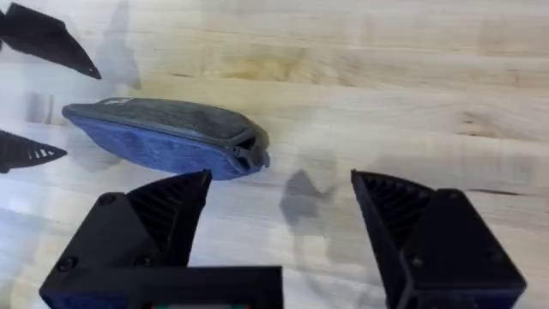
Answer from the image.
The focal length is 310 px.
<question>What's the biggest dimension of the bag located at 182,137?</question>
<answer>It's about 8.8 inches long.</answer>
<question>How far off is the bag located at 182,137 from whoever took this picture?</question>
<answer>The bag located at 182,137 sits about 13.0 inches away.</answer>
